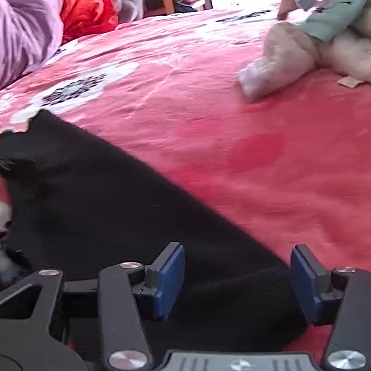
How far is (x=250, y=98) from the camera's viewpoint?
0.36 m

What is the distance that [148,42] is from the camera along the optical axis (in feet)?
2.53

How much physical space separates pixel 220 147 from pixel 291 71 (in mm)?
127

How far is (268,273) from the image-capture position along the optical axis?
17.0 centimetres

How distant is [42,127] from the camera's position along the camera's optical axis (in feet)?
1.45

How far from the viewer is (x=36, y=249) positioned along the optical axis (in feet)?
0.82

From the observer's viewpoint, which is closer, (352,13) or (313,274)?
(313,274)

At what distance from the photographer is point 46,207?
0.29 meters

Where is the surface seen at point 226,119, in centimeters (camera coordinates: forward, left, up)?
(34.2, -3.8, 6.1)

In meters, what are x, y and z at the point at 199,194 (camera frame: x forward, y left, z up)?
(0.263, -0.009, -0.006)

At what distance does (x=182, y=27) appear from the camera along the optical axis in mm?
832

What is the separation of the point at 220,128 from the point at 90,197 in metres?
0.13

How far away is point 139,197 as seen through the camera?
0.27m

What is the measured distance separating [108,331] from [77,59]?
2.814 ft

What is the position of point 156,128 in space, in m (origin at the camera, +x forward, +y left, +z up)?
(0.371, 0.029, 0.056)

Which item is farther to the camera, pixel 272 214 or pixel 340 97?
pixel 340 97

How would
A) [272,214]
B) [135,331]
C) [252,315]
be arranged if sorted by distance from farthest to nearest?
1. [272,214]
2. [252,315]
3. [135,331]

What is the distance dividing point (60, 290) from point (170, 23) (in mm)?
967

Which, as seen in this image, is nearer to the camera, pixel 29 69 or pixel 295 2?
pixel 295 2

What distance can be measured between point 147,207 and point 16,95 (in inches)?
23.87

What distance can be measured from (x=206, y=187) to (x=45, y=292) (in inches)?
7.62

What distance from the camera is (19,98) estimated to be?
695mm

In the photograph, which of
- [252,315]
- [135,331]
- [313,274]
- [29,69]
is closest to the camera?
[135,331]
